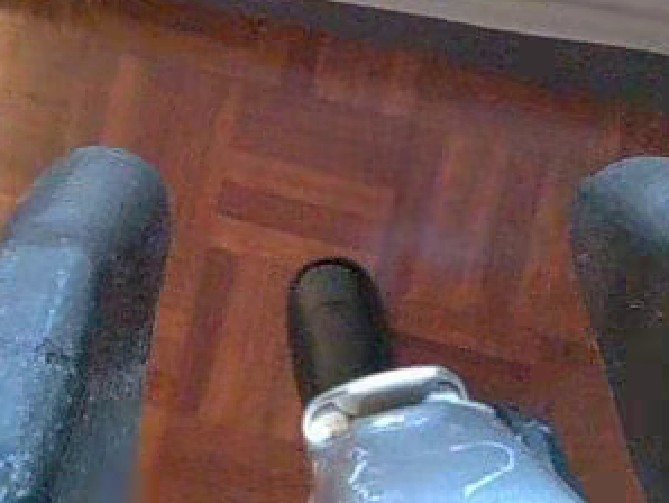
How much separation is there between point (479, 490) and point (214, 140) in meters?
0.50

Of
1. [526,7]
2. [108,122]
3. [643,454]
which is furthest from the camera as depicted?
[108,122]

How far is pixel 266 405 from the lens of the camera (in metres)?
0.69

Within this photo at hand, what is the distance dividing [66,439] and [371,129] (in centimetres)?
62.4

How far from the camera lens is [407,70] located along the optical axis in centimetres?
67.1

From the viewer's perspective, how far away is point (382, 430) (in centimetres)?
28.6

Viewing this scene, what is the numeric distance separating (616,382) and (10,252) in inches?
2.53

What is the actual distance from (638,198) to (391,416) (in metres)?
0.23

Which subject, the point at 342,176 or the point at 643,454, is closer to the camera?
the point at 643,454

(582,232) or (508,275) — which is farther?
(508,275)

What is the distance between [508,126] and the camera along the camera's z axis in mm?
673

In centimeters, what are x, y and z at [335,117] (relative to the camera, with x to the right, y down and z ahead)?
(0.0, -10.0, 67.5)

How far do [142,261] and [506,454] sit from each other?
167 mm

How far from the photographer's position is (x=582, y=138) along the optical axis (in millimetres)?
672

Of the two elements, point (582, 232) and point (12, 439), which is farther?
point (582, 232)

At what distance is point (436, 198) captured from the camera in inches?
26.76

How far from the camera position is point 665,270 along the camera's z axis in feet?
0.27

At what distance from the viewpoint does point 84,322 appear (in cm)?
6.8

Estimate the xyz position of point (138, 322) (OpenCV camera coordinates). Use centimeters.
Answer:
(-1.9, 0.7, 8.7)

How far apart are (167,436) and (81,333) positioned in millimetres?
655

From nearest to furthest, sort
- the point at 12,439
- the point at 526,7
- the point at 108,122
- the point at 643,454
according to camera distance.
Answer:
the point at 12,439 → the point at 643,454 → the point at 526,7 → the point at 108,122

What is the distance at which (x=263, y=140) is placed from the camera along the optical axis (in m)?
0.68

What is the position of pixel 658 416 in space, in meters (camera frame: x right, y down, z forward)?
(0.030, 0.015, 0.088)
